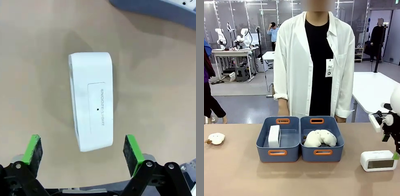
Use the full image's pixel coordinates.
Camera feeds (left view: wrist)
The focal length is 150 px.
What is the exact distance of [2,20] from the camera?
179 millimetres

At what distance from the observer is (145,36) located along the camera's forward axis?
0.236 metres

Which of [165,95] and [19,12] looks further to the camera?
[165,95]

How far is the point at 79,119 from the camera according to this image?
0.173m

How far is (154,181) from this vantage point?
0.088m

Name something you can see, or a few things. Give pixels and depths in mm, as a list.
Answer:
- clock (90, 100): 169 mm

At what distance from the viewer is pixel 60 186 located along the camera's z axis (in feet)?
0.946

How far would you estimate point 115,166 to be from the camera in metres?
0.301

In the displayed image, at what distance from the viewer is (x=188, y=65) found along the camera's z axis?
27.2 centimetres

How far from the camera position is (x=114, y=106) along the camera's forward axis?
0.849ft

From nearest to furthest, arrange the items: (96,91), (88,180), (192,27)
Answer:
(96,91) < (192,27) < (88,180)

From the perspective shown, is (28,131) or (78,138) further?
(28,131)

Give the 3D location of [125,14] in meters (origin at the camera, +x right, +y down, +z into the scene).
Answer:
(0.047, -0.140, 0.218)

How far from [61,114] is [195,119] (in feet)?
1.062

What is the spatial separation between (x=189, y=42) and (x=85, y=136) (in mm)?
279

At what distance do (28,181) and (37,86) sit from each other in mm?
176

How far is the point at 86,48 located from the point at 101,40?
0.027 meters

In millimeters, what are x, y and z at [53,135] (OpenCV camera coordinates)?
(-80, 67, 250)
